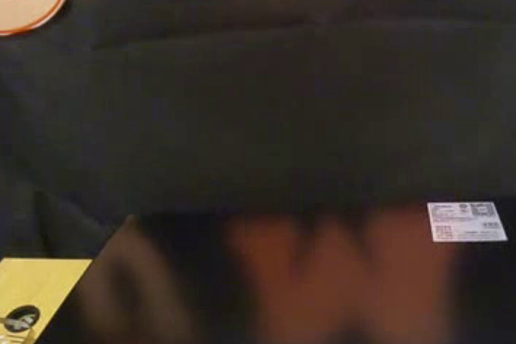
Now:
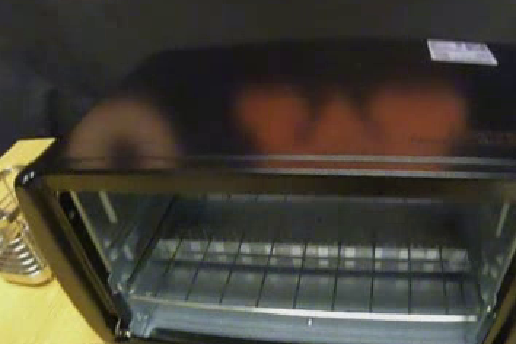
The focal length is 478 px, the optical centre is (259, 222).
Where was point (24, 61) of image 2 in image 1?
[6, 166]
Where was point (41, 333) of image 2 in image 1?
out of view
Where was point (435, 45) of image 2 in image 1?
[437, 212]
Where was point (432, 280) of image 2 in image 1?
out of view
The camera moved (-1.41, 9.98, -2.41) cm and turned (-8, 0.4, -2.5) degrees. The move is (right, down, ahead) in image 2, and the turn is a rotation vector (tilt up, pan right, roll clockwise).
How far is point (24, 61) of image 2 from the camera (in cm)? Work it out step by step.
Match in image 1: (6, 166)
Lens distortion: too large to triangulate
Estimated depth ≈ 75.6 cm
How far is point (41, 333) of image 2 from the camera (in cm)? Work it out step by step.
Match in image 1: out of view, so can't triangulate
Estimated depth ≈ 36.6 cm
